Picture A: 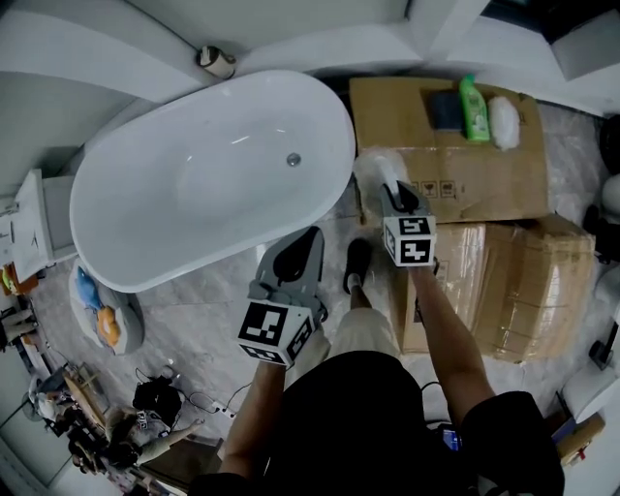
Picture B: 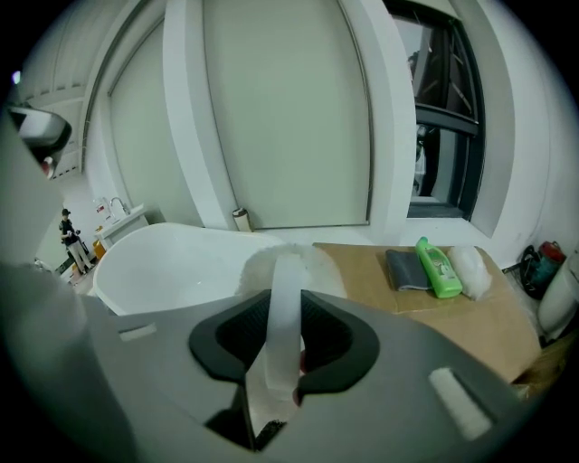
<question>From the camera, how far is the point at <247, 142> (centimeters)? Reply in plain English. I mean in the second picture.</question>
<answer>Depth: 65.8 centimeters.</answer>
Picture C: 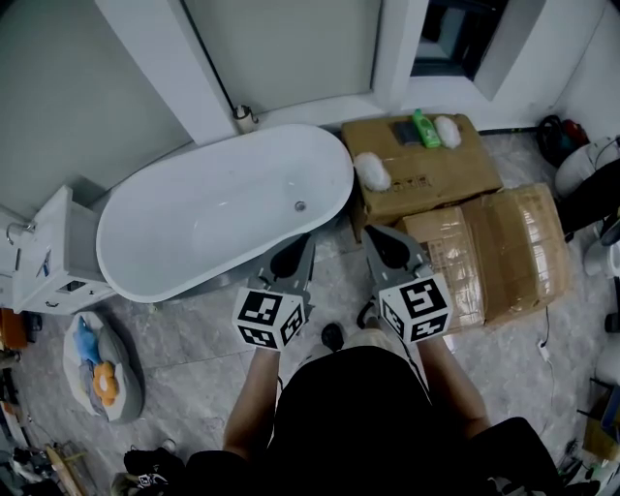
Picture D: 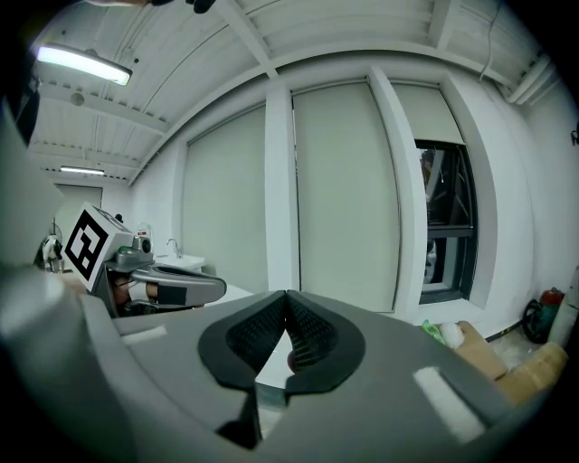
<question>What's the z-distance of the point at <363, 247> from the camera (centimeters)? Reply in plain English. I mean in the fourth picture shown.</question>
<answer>I'd estimate 95.6 centimeters.</answer>
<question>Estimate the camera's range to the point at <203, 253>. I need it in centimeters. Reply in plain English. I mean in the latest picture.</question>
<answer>The camera is 154.6 centimeters from the point at <203, 253>.</answer>
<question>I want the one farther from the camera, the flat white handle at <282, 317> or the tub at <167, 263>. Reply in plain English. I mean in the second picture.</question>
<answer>The tub is further.</answer>
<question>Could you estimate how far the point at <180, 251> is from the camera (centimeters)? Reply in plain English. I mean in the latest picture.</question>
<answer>Somewhere near 170.7 centimeters.</answer>
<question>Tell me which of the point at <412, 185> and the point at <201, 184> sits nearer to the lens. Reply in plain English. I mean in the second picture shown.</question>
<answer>The point at <412, 185> is closest.</answer>
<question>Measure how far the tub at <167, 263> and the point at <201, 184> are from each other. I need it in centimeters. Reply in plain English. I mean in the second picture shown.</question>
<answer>About 67.5 centimeters.</answer>
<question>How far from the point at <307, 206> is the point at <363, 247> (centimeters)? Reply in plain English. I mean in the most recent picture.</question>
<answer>Around 54.6 centimeters, point to point.</answer>
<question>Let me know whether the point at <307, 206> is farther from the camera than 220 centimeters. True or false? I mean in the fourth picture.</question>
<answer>false</answer>
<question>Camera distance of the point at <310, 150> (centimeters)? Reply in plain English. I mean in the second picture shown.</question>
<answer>Close to 61.8 centimeters.</answer>
